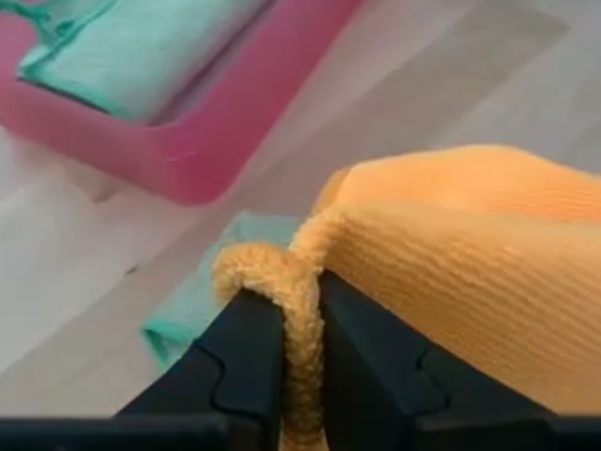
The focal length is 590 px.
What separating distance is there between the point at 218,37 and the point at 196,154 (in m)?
0.069

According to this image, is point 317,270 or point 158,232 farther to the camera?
point 158,232

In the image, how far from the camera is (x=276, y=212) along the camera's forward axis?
279 mm

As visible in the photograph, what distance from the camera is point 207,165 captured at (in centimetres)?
26.6

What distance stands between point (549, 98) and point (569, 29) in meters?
0.052

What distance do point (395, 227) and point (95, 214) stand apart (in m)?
0.217

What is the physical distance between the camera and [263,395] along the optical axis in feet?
0.208

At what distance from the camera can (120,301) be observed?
263mm

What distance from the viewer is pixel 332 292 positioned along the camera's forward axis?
9.5cm

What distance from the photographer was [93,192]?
11.88 inches

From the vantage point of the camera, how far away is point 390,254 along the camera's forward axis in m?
0.115

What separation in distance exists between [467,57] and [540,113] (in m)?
0.051

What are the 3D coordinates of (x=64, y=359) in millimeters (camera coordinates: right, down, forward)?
(-104, 59, 251)

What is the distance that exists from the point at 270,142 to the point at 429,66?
3.76 inches

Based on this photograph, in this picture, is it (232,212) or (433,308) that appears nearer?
(433,308)

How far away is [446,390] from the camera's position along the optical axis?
6.5cm

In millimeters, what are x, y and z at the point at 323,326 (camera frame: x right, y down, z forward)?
(3, 16, 92)

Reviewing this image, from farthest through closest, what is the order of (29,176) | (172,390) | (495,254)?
(29,176) > (495,254) > (172,390)

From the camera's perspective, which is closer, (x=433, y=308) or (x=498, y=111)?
(x=433, y=308)

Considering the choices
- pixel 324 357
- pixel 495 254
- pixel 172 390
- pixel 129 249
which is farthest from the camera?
pixel 129 249

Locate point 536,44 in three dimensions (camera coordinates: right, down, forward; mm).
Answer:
(123, -96, 316)

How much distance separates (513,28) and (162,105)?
0.643 feet

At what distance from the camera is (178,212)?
287 mm
